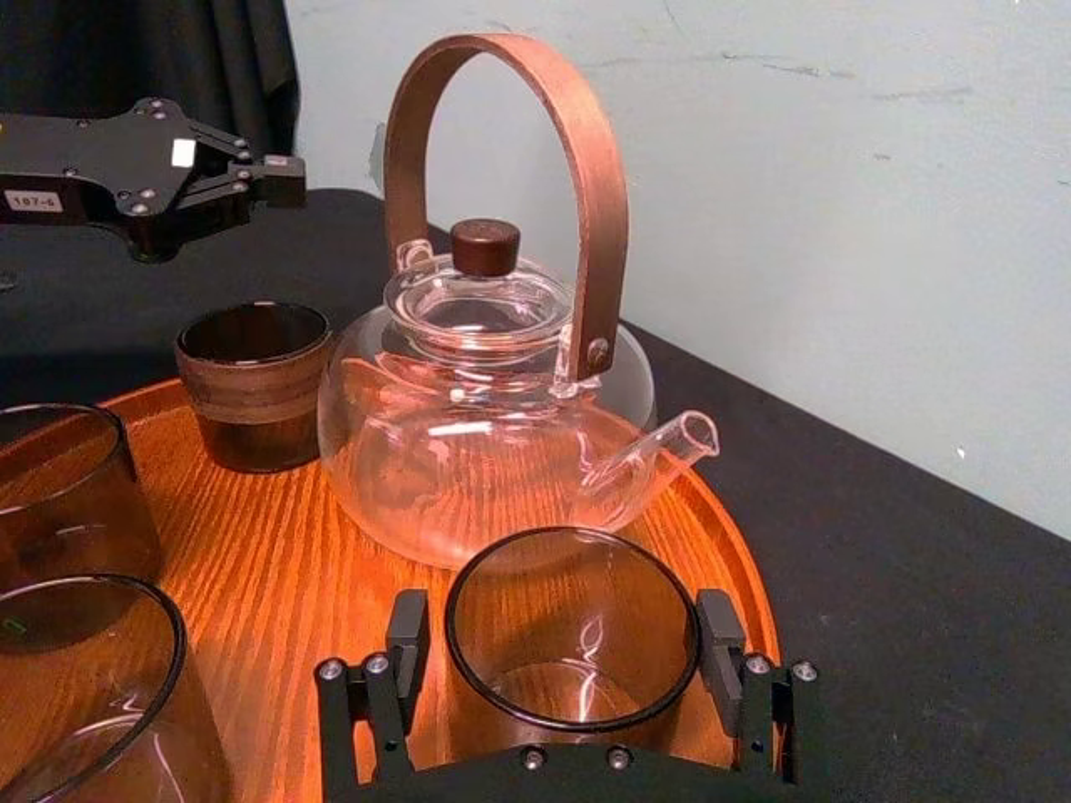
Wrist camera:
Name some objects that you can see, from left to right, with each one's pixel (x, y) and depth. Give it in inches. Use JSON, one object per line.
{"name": "black curtain", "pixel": [230, 64], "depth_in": 33.1}
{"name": "orange wooden tray", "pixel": [268, 577], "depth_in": 10.1}
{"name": "clear glass teapot", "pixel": [484, 400], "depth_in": 9.2}

